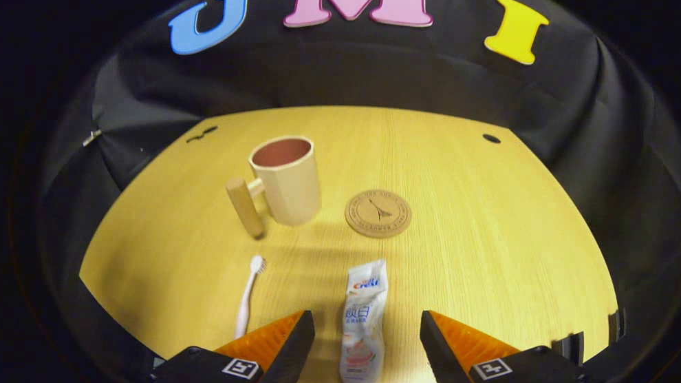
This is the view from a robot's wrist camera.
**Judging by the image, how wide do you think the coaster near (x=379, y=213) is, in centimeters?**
Just about 8.6 cm.

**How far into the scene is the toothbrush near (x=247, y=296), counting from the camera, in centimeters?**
The camera is 20.0 cm from the toothbrush near (x=247, y=296).

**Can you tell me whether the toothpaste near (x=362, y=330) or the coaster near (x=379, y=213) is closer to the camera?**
The toothpaste, it seems.

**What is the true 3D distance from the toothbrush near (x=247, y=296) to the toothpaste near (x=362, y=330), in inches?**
approx 5.2 in

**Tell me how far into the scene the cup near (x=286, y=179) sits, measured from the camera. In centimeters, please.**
Depth: 21.7 cm.

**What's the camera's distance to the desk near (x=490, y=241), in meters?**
Depth: 0.263 m.

